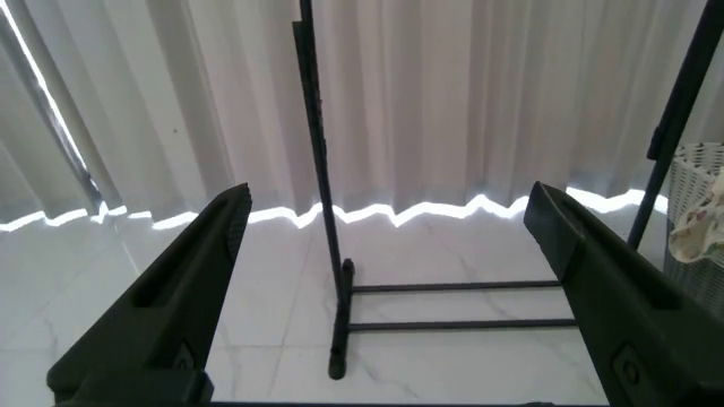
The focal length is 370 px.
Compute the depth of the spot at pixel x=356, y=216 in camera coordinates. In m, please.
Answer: 1.408
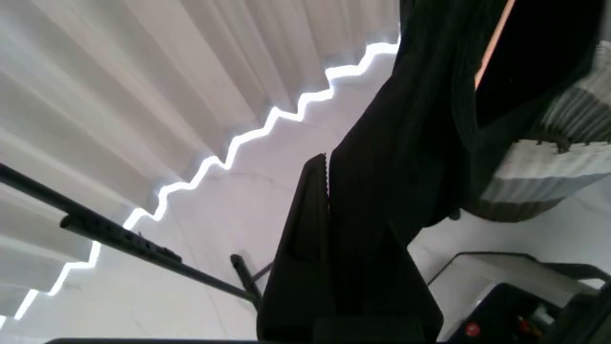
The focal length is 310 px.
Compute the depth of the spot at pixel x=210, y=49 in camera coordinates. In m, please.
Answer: 1.046
